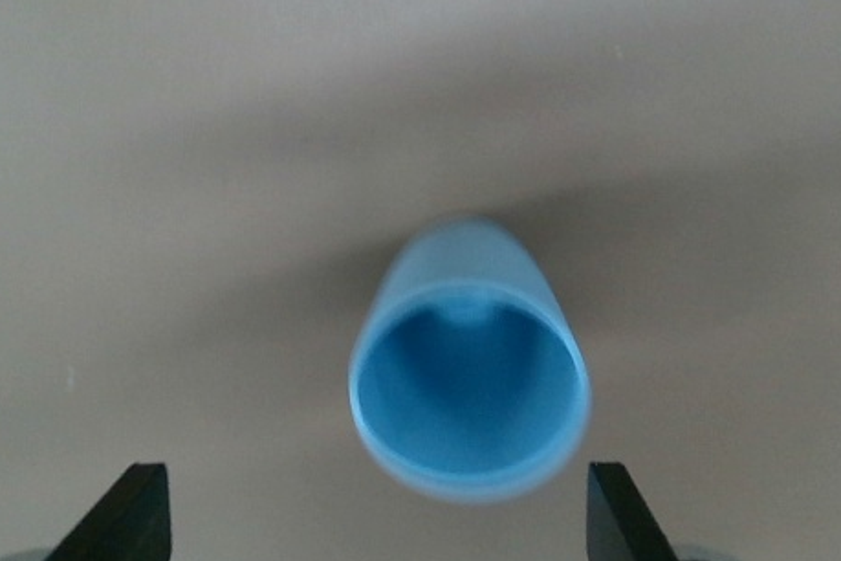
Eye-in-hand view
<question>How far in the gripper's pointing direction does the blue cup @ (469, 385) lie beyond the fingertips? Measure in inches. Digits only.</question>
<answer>5.5</answer>
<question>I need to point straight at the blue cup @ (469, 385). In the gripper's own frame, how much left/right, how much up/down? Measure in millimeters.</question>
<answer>29 right, then 26 down</answer>
